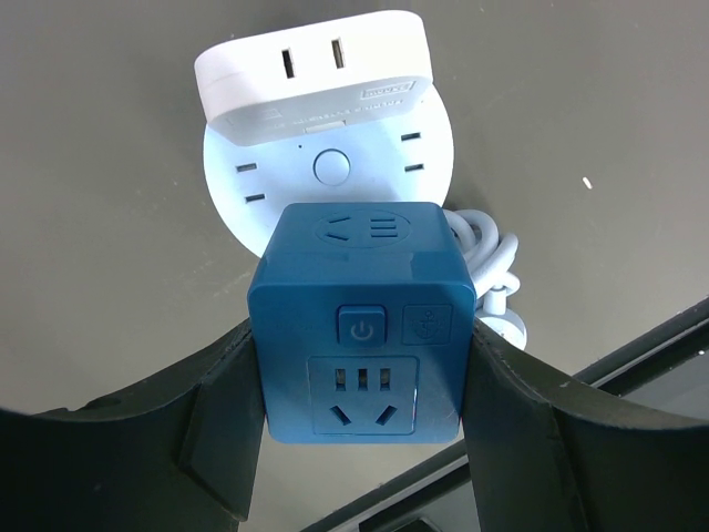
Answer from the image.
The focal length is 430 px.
[request] Pulled directly away from the camera, would the round power strip lead the way ahead of the white adapter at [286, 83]?
[reply] yes
[request] With y pointing up, when moving the mouse from the blue cube socket to the round power strip, is the vertical offset positive or negative?
[reply] positive
[request] Which of the white adapter or the round power strip would a ball rolled straight from the camera at constant speed hit first, if aimed at each in turn?
[reply] the white adapter
[request] In image coordinates where y increases downward, which object has the smaller y value: the white adapter or the blue cube socket?
[reply] the white adapter
